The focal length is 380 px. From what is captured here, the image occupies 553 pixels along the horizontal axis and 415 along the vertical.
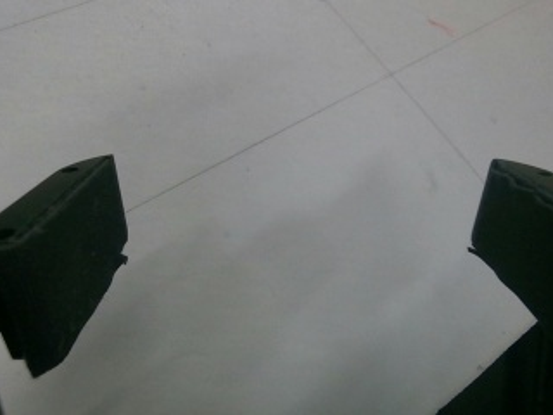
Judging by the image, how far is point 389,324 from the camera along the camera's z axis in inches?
4.84

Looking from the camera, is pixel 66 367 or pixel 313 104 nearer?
pixel 66 367

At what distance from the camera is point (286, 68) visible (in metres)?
0.156

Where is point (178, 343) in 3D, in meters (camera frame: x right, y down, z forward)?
(-0.029, 0.041, 0.113)

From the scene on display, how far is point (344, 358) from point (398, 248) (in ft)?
0.140

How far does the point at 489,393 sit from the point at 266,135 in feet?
0.378

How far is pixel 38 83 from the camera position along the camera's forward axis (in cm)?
13.8

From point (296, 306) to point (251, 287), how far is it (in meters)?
0.016

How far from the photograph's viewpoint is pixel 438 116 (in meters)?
0.157

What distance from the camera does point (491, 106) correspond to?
0.163 metres

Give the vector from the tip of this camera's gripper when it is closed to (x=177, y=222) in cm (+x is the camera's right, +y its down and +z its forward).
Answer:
(-3.8, 1.0, 1.9)

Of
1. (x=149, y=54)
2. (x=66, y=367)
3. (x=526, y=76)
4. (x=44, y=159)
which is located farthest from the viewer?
(x=526, y=76)

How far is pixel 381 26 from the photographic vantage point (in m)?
0.171

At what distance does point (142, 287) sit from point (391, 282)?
0.082 m

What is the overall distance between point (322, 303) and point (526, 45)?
0.162 metres

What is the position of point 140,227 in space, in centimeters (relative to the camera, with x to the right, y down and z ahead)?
(-4.5, 0.7, 12.4)

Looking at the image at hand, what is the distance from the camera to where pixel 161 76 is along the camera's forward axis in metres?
0.146

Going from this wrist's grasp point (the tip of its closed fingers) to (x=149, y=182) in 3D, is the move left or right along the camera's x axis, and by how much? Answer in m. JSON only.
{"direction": "left", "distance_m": 0.049}

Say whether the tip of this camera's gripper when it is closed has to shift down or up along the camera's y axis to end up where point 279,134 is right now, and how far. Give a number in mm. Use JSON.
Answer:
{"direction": "up", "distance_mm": 24}

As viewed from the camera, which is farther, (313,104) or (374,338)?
(313,104)

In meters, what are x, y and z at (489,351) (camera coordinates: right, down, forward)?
(0.071, 0.048, 0.124)

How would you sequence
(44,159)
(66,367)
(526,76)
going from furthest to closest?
(526,76)
(44,159)
(66,367)

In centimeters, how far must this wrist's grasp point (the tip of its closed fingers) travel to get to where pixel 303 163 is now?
3.5

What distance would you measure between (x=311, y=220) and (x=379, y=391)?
2.30 inches

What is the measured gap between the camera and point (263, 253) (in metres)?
0.126

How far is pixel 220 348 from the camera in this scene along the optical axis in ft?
0.373
